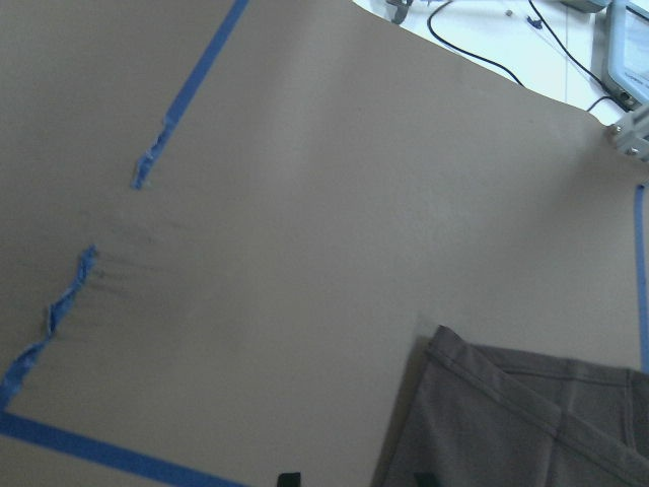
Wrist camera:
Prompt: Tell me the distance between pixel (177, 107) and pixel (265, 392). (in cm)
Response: Estimated: 19.5 centimetres.

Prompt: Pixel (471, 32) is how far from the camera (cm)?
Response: Estimated at 63.2 centimetres.

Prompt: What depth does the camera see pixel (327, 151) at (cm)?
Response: The camera is 34.9 centimetres from pixel (327, 151).

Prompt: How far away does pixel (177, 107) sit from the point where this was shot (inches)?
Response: Its depth is about 12.5 inches.

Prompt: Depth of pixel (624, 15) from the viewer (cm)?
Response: Estimated at 76.6 centimetres.

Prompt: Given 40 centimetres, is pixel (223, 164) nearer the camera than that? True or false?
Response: true

